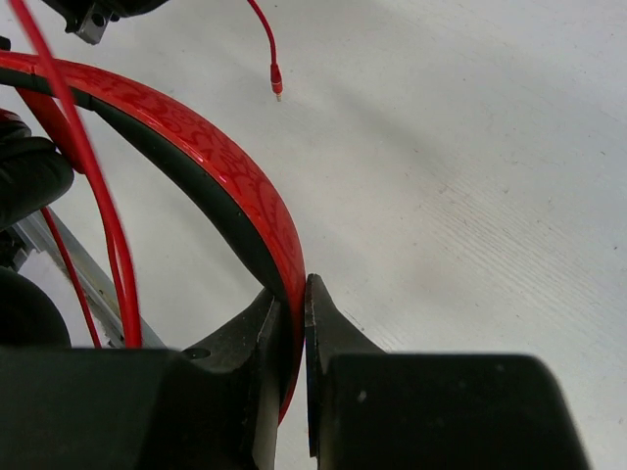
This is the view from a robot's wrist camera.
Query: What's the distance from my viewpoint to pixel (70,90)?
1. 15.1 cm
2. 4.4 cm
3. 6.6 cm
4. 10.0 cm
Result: 4.
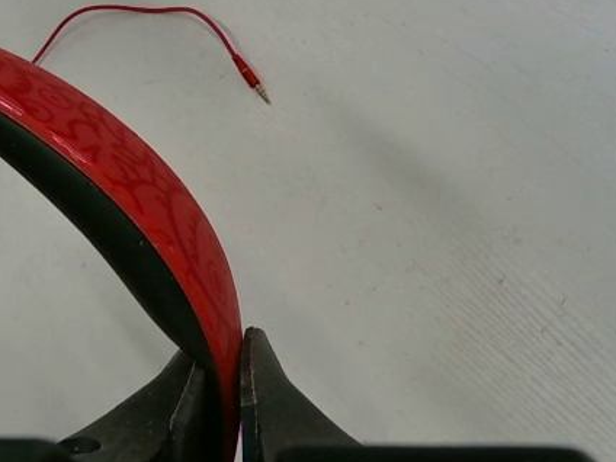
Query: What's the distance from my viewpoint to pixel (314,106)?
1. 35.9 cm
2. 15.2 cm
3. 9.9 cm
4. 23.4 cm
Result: 1.
